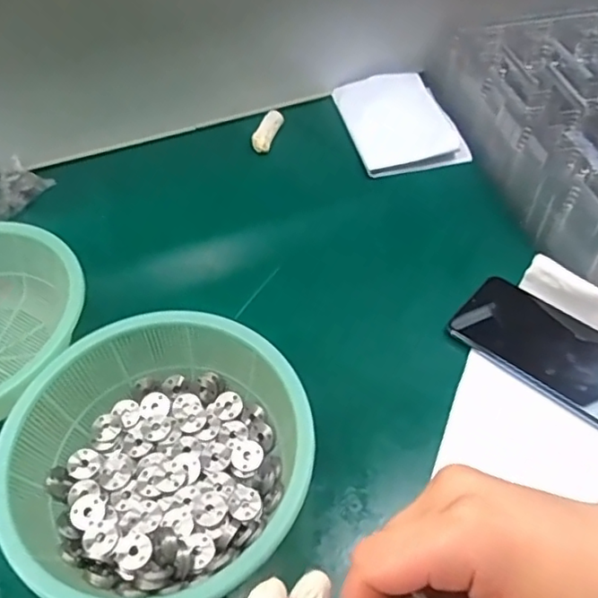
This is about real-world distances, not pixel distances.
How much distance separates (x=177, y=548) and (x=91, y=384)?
0.129 m

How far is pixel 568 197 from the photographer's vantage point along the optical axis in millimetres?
492

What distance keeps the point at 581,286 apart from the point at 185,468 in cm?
31.9

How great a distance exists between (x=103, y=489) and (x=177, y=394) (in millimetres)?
81

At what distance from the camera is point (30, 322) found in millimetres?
489

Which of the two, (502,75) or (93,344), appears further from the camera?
(502,75)

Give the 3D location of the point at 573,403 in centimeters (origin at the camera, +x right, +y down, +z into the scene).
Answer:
(19.2, 7.3, 42.3)

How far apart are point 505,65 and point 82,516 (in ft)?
1.929

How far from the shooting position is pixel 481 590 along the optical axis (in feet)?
0.725

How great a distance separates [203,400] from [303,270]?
0.508 ft

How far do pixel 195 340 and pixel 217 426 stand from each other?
0.062 meters

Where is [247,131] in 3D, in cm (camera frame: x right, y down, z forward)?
(-5.7, -18.3, 64.0)

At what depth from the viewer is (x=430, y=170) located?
1.948ft

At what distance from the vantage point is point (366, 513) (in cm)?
38.4

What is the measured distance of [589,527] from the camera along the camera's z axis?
0.761ft

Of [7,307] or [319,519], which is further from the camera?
[7,307]

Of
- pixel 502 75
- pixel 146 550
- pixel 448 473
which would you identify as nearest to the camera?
pixel 448 473

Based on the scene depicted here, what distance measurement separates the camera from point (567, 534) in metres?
0.225

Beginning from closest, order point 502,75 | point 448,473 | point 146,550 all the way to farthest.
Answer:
point 448,473
point 146,550
point 502,75

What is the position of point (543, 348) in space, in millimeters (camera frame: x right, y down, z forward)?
(182, 36, 448)

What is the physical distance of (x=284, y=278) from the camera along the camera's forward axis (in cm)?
51.5

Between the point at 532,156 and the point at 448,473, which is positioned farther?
the point at 532,156

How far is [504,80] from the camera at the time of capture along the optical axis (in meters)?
0.611
